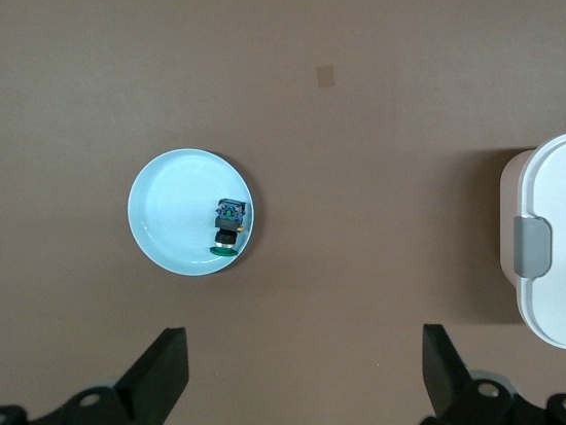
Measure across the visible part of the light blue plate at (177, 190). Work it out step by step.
True size ≈ 18.3 cm
Opposite edges: (147, 255), (234, 168)
Size in pixels = √((234 - 147)² + (255 - 168)²) = 123 px
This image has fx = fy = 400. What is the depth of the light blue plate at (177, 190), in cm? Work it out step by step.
Depth = focal length × true size / size in pixels = 400 × 18.3 / 123 = 59.5 cm
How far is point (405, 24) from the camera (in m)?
0.546
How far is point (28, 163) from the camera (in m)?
0.595
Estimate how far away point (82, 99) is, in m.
0.582
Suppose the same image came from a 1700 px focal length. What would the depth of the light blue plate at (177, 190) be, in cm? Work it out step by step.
Depth = focal length × true size / size in pixels = 1700 × 18.3 / 123 = 252.9 cm
